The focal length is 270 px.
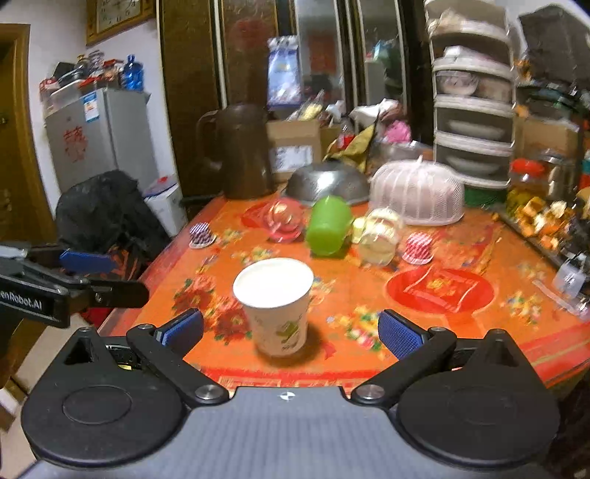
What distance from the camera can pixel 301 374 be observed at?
9.82 inches

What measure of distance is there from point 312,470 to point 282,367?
24.0cm

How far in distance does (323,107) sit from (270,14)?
2.316 ft

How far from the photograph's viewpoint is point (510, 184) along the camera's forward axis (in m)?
0.466

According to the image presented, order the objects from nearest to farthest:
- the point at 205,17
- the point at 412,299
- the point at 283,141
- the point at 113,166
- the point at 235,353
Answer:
1. the point at 235,353
2. the point at 412,299
3. the point at 283,141
4. the point at 205,17
5. the point at 113,166

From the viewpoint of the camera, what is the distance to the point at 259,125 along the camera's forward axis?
2.251 ft

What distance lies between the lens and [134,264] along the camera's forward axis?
100.0 centimetres

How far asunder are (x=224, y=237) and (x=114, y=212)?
2.786ft

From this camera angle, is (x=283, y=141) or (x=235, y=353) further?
(x=283, y=141)

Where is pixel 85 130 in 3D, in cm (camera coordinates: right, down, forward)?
(-114.1, -64.8, 110.8)

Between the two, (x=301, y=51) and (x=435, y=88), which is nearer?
(x=435, y=88)

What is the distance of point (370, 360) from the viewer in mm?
254

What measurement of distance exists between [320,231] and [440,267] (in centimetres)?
19.8

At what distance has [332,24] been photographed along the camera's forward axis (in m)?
0.998

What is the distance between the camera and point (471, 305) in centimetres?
29.6

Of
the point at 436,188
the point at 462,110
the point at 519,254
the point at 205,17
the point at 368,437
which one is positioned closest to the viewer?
the point at 368,437

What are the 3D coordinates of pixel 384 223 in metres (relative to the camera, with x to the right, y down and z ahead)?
(0.137, -0.034, 0.385)

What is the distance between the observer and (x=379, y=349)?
0.266 metres

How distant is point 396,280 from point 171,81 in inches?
54.55

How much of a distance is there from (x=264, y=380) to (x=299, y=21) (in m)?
1.426

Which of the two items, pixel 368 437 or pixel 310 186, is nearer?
pixel 368 437

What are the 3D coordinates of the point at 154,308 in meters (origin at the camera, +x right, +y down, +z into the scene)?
(-0.194, 0.089, 0.352)

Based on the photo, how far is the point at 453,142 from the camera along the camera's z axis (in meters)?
0.563
